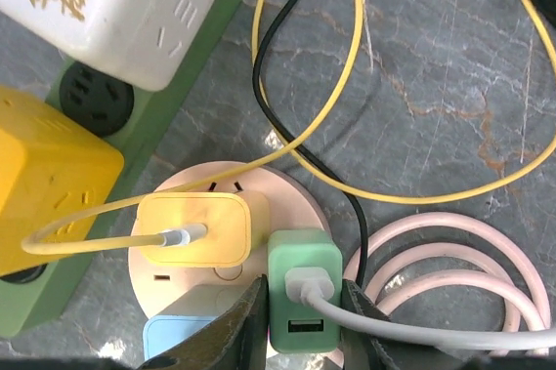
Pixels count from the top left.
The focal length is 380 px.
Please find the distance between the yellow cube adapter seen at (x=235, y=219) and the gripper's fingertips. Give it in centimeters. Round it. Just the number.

4

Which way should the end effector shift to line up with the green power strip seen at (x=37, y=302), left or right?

left

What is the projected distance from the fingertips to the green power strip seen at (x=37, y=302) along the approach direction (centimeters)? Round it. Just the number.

2

